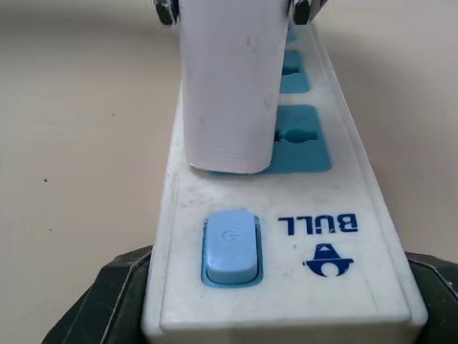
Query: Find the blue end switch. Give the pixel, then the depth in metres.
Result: 230,246, 0.077m
